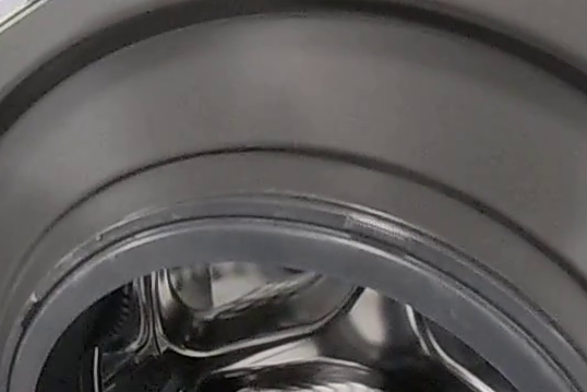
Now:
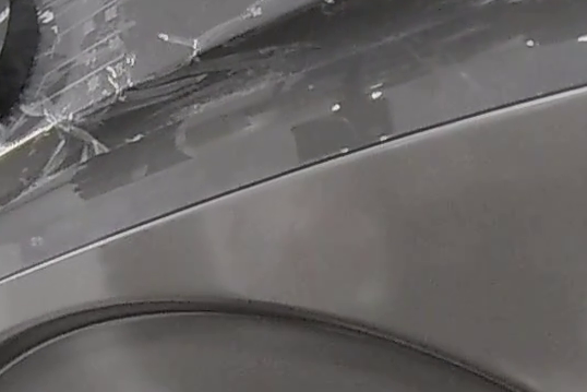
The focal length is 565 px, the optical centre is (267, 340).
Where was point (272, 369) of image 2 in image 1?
[300, 60]
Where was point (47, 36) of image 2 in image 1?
out of view
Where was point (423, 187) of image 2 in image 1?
out of view
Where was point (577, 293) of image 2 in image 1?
out of view
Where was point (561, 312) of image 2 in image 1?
out of view
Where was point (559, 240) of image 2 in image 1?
out of view
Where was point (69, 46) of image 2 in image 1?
out of view
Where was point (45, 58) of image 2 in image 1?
out of view
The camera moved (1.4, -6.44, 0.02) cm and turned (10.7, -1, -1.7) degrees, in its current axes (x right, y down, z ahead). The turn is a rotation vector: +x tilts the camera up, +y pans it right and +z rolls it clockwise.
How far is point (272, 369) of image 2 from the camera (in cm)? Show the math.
In image 1: (300, 60)
Lens distortion: too large to triangulate
Depth by eye ≈ 17.9 cm
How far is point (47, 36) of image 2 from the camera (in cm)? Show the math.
In image 1: out of view, so can't triangulate
Depth by eye ≈ 17.1 cm
